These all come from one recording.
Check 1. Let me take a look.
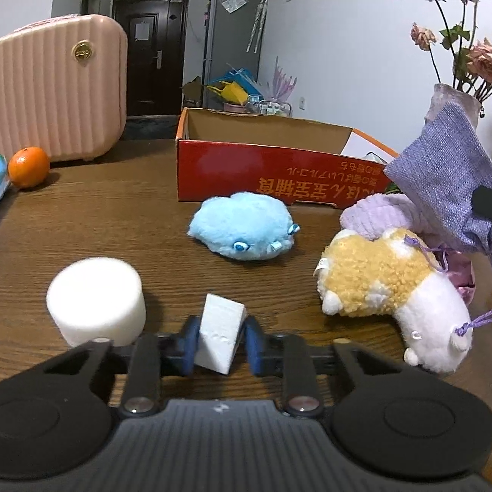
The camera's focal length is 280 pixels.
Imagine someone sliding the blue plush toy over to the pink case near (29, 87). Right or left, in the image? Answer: Left.
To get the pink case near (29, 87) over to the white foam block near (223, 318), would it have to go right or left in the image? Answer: Right.
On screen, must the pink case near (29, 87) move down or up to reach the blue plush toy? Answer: Down.
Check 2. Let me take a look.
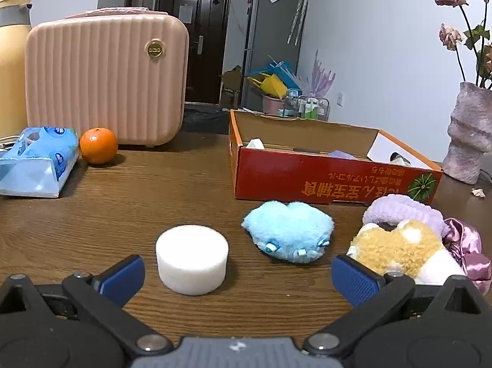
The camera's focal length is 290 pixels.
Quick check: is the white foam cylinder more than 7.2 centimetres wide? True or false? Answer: False.
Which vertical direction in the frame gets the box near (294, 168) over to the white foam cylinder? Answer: Down.
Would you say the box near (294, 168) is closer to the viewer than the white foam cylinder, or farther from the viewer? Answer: Farther.
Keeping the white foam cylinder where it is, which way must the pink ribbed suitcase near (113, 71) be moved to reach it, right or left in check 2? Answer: Right.
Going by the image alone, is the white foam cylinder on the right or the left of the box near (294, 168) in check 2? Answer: Left.
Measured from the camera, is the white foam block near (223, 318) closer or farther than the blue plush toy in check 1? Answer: Closer.
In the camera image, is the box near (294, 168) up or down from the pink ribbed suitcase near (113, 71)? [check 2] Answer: Down.
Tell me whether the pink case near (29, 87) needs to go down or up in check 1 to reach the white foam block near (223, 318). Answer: Down.
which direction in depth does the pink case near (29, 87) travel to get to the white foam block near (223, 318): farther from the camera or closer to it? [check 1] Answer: Closer.
